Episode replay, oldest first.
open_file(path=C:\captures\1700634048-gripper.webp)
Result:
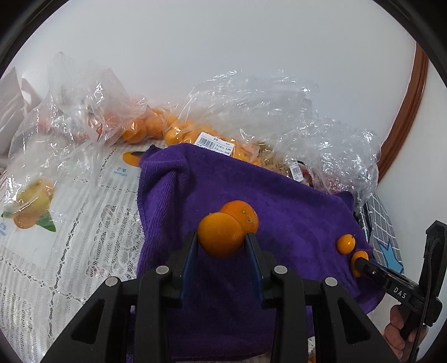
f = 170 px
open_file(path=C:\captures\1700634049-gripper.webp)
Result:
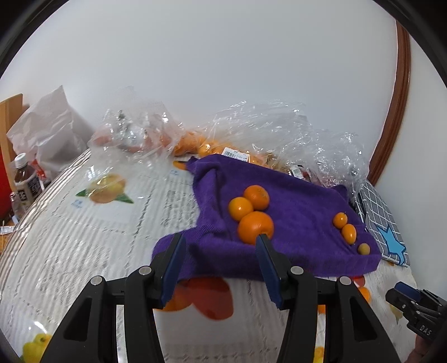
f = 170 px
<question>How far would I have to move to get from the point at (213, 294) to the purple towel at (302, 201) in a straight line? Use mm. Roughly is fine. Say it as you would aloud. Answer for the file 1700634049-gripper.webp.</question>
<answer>Two hundred eighty millimetres.</answer>
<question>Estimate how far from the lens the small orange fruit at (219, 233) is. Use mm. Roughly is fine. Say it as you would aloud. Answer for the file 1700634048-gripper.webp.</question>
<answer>One hundred eight millimetres.</answer>
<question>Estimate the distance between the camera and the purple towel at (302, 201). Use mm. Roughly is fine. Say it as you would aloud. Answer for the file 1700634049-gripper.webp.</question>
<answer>Three hundred forty-one millimetres.</answer>
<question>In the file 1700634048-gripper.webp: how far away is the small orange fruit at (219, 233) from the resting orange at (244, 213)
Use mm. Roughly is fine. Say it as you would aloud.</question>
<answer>Fifty-five millimetres.</answer>
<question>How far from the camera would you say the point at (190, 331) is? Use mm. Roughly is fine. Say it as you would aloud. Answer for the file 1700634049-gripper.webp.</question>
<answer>One hundred six millimetres.</answer>
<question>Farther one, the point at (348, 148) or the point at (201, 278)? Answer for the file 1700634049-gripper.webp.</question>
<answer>The point at (348, 148).</answer>
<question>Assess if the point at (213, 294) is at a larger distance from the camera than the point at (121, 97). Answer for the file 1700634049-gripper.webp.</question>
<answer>Nope.</answer>
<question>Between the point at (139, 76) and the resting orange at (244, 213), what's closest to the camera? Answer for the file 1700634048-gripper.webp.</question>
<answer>The resting orange at (244, 213).</answer>
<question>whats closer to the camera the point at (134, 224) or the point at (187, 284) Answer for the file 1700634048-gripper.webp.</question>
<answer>The point at (187, 284).</answer>
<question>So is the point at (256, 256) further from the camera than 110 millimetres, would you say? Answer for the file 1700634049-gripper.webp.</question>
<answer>Yep.</answer>
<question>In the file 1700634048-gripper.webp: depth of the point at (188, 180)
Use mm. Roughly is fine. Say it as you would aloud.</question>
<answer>One hundred eighty-nine millimetres.</answer>
